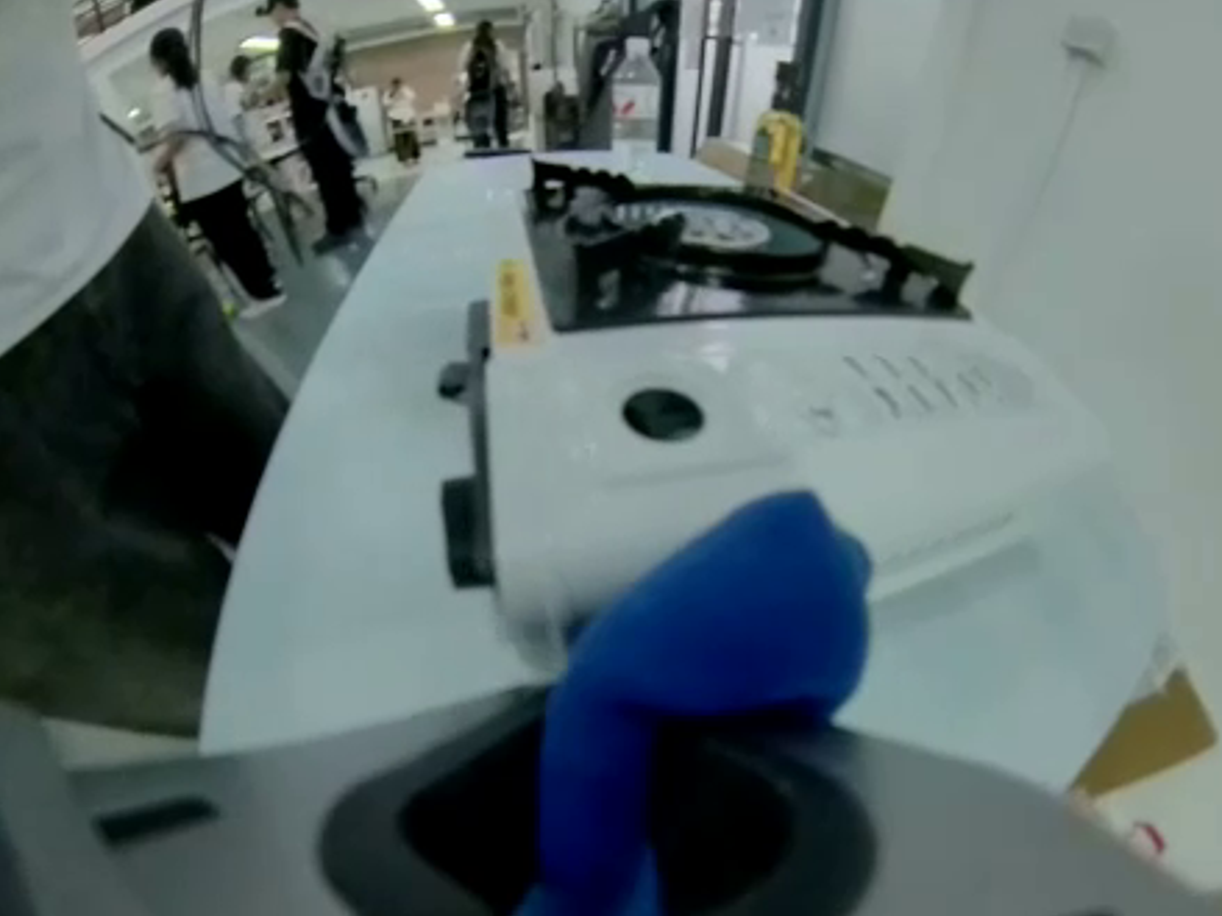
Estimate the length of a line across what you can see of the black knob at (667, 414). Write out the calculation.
Actual size ~ 2.1 cm
Endpoints: (624, 414), (702, 414)
Apparent size = 702 - 624 = 78 px
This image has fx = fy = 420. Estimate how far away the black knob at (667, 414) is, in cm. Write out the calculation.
Distance = focal length * actual size / apparent size = 420 * 2.1 / 78 = 11.3 cm
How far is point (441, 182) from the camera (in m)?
0.641
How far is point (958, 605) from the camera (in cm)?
15.9
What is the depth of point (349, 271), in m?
2.256
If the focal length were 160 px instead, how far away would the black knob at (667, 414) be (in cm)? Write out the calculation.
Distance = focal length * actual size / apparent size = 160 * 2.1 / 78 = 4.3 cm
